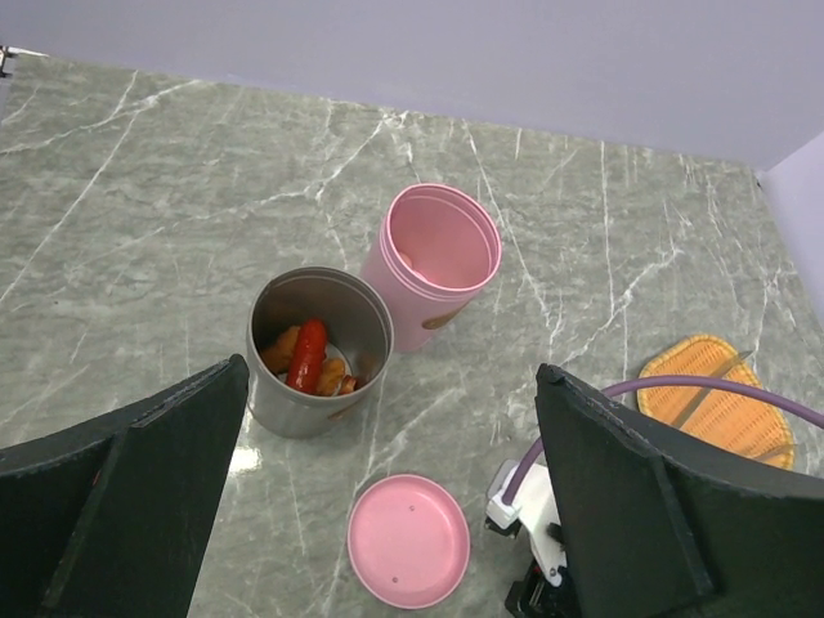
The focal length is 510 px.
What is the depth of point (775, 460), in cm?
62.5
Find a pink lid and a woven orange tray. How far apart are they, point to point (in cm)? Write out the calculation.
Pink lid: pixel (407, 540), depth ~ 46.4 cm
Woven orange tray: pixel (742, 425), depth ~ 64.0 cm
Offset in the image plane ~ 43.3 cm
Depth offset = 64.0 - 46.4 = 17.6 cm
Distance = sqrt(offset in the image plane**2 + depth offset**2) = sqrt(43.3**2 + 17.6**2) = 46.7 cm
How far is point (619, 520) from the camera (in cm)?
8.9
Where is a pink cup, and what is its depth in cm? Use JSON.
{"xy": [433, 256], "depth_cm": 53.3}
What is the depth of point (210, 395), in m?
0.122
